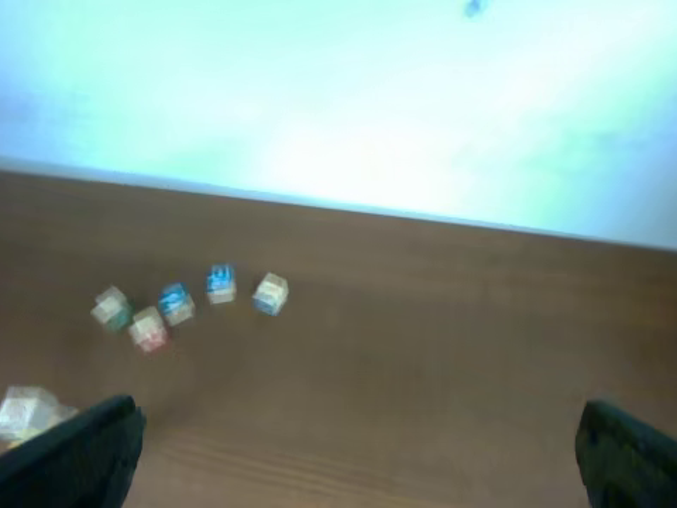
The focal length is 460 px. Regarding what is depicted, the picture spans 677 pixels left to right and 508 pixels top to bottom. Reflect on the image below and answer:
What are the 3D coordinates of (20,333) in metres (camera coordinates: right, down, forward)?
(-0.421, 0.106, 0.620)

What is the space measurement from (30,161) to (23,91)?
0.163m

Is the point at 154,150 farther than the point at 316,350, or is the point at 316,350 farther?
the point at 154,150

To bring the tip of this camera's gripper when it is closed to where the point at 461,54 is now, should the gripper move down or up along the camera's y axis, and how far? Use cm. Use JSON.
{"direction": "up", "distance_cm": 26.8}

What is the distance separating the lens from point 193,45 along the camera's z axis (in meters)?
0.594

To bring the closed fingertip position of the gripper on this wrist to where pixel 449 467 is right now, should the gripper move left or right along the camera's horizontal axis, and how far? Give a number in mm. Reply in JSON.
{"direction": "right", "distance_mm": 121}

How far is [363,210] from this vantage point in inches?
29.75

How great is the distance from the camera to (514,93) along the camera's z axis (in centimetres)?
55.2

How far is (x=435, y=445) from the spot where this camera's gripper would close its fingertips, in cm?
47.9

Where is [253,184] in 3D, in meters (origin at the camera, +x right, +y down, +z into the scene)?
(-0.142, -0.118, 0.777)

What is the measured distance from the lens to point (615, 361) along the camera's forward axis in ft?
1.907

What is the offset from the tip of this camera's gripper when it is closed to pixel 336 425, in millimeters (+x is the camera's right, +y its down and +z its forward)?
(-6, 167, 445)

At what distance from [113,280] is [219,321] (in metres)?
0.177

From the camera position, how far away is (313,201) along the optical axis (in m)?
0.775

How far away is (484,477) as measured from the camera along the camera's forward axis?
1.642 feet

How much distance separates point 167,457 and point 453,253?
1.536ft

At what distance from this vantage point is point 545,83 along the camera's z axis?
53.4cm

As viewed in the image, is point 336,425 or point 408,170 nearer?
point 336,425

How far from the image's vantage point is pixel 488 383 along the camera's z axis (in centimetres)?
56.8

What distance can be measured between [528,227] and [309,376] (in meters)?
0.421

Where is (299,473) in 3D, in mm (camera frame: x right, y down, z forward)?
(-42, 243, 508)

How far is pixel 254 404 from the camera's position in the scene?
557mm

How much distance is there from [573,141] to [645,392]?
13.11 inches

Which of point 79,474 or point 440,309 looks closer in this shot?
point 79,474

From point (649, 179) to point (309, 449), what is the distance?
0.572 m

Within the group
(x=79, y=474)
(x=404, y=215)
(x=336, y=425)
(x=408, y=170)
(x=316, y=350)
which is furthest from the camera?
(x=404, y=215)

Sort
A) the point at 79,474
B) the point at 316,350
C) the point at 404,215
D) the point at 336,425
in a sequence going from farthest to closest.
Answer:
the point at 404,215, the point at 316,350, the point at 336,425, the point at 79,474
